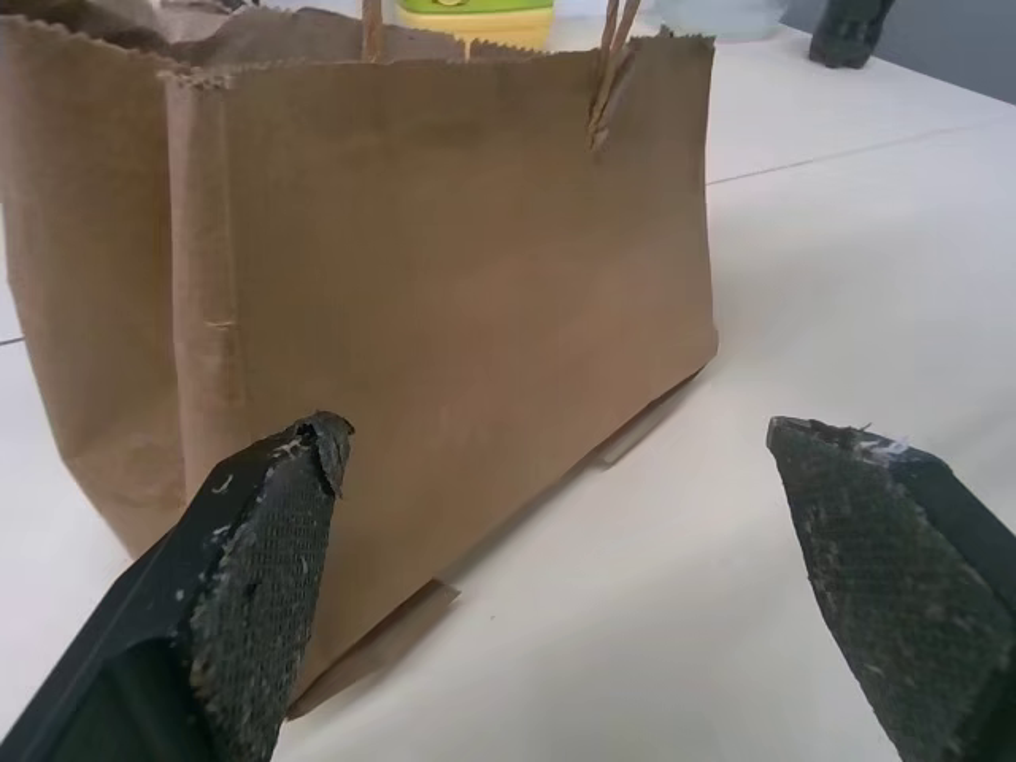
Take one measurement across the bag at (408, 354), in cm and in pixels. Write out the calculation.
Actual size ~ 23.8 cm
Edge pixels: (30, 354), (713, 354)
Size in the image = 713 - 30 = 683 px
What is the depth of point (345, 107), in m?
0.115
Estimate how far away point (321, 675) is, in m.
0.174
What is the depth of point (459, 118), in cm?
13.6
